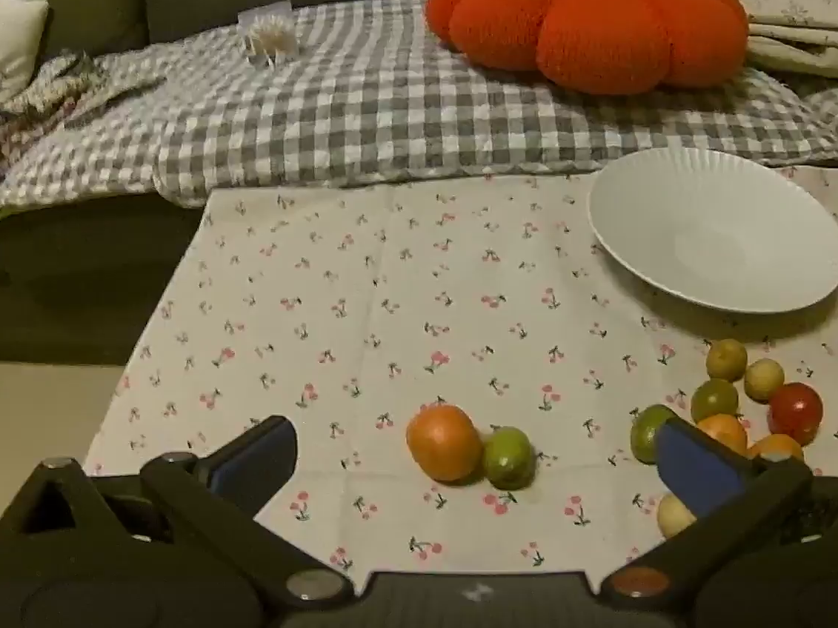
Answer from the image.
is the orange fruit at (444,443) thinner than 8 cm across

Yes

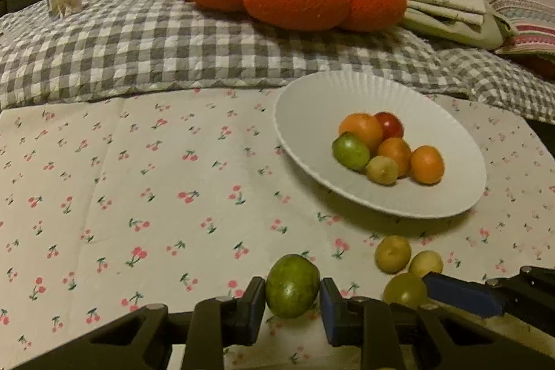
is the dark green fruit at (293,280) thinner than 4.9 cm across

Yes

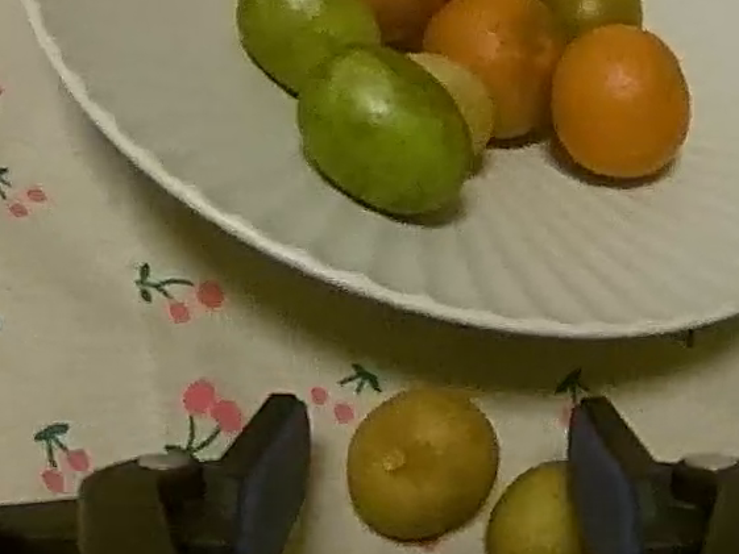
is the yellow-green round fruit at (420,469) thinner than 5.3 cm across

Yes

